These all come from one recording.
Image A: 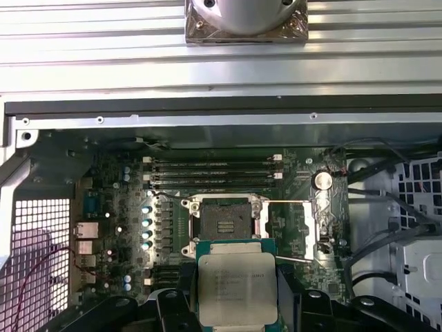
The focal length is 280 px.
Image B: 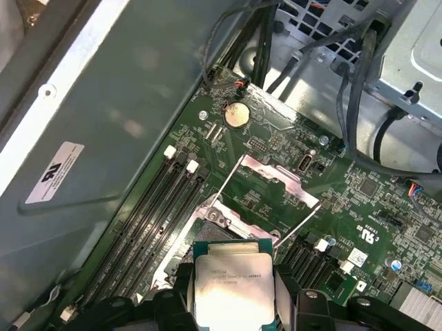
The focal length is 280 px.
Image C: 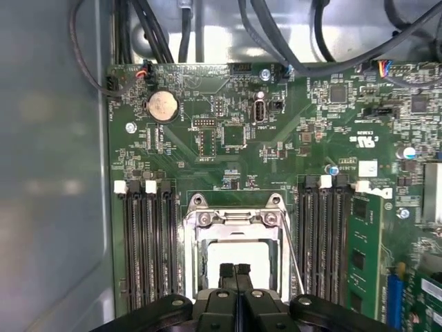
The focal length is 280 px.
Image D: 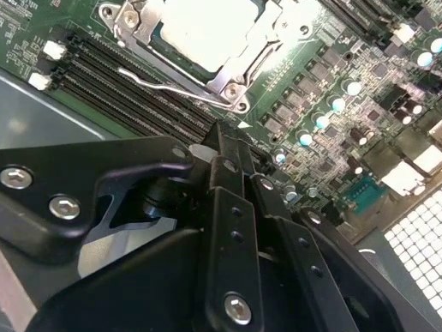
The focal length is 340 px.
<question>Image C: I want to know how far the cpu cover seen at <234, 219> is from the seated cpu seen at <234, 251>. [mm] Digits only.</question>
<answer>22</answer>
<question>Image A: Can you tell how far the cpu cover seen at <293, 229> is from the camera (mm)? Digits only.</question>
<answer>316</answer>
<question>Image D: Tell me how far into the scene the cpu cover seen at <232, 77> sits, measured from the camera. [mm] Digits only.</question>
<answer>200</answer>
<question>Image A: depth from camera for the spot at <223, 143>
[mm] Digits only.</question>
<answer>304</answer>
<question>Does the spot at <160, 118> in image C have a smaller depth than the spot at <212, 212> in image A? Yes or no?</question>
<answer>yes</answer>
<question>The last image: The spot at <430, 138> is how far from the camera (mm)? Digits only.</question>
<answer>211</answer>
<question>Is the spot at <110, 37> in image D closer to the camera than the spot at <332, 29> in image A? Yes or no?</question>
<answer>yes</answer>
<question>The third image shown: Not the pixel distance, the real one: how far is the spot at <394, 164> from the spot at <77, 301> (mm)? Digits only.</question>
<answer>224</answer>
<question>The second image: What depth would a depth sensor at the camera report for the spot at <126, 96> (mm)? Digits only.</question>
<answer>133</answer>
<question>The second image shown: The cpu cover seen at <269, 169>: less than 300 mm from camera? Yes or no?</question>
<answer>yes</answer>
